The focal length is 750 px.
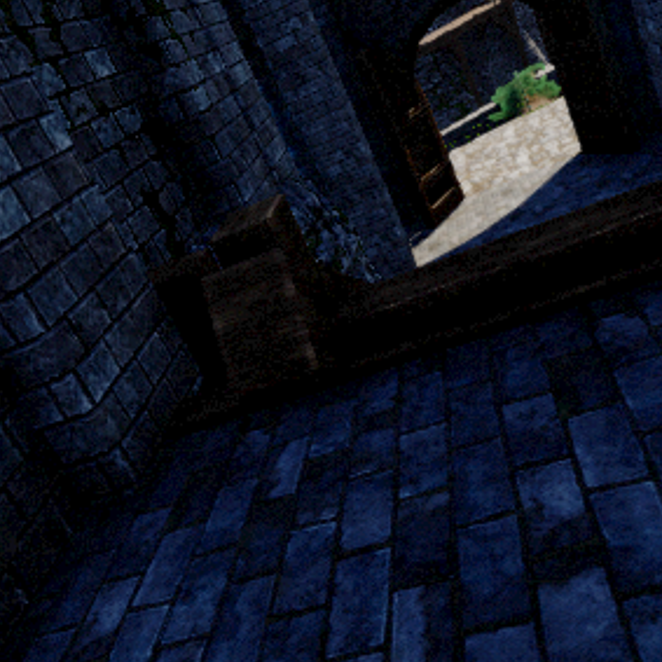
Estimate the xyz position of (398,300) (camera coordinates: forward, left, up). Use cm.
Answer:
(317, -28, 14)

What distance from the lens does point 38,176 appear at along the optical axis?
317 centimetres

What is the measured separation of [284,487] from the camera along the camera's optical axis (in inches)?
108

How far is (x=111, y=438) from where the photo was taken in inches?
122

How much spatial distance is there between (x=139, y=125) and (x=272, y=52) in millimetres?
6801

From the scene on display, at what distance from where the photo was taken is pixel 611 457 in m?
2.16

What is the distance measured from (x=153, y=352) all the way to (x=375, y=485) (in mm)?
1540

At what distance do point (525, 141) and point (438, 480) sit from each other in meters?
16.0

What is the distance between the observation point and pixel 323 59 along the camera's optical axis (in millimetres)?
11119

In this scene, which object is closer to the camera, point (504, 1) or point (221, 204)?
point (221, 204)

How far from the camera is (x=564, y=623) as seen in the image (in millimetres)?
1748

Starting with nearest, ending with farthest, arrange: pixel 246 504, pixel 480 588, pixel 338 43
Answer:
pixel 480 588 < pixel 246 504 < pixel 338 43

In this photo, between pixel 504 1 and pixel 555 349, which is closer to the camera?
pixel 555 349

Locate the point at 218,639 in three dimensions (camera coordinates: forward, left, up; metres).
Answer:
(2.18, 0.33, -0.88)

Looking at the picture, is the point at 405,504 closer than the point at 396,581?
No

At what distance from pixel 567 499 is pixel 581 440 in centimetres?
25

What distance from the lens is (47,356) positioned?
2911mm

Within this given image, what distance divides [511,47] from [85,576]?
39.3m

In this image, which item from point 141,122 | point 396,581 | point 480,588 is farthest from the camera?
point 141,122

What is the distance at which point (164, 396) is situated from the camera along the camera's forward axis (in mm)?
3575

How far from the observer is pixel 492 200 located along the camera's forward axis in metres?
14.3

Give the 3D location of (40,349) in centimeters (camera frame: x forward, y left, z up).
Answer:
(290, 114, -7)

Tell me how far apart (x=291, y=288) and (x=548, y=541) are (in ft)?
4.57
